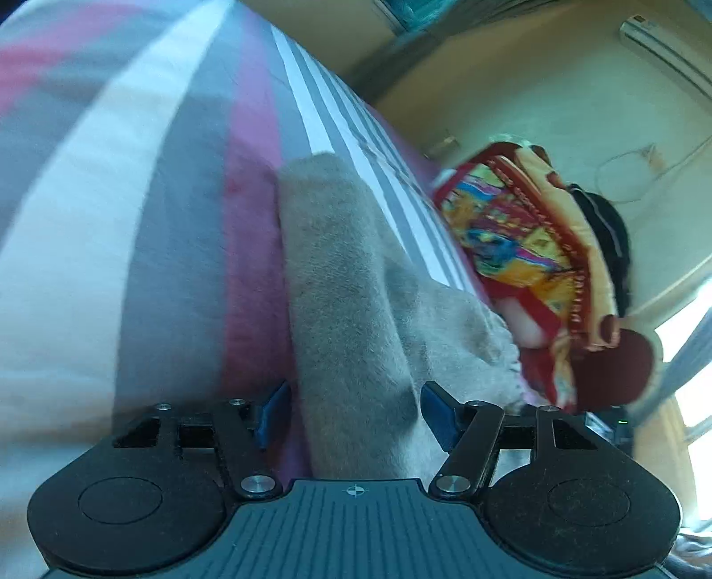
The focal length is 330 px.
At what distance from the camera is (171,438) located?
0.228 feet

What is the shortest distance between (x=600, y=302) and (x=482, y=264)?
0.329 metres

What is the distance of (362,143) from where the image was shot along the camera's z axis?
48.3 centimetres

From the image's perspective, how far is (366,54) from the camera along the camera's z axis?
1514mm

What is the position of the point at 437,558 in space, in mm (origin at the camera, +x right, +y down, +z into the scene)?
(13, 41, 41)

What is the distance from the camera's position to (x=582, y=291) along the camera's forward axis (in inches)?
26.99

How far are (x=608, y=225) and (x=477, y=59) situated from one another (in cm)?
172.0

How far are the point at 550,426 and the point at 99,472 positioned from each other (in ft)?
0.375

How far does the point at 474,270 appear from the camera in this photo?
793 mm

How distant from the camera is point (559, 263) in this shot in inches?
28.30

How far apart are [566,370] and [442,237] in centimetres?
54.3

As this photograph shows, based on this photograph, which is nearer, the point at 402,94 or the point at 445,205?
the point at 445,205

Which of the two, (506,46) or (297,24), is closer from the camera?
(297,24)

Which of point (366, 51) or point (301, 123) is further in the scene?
point (366, 51)

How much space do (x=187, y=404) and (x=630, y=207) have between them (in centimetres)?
164.4

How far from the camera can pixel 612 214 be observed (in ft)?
2.670

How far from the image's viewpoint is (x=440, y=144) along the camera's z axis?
1673 mm

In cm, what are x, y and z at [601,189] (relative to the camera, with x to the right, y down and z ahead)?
(112.8, -53.7, 114.1)

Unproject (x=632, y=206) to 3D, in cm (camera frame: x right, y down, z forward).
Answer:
(121.9, -44.0, 102.9)

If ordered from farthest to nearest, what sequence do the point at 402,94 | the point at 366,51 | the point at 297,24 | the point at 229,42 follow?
the point at 402,94 > the point at 366,51 > the point at 297,24 > the point at 229,42

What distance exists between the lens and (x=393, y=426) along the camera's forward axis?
0.119 meters

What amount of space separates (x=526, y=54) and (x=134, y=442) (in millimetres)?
2582

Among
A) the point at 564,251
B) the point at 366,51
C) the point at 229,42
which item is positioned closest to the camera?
the point at 229,42
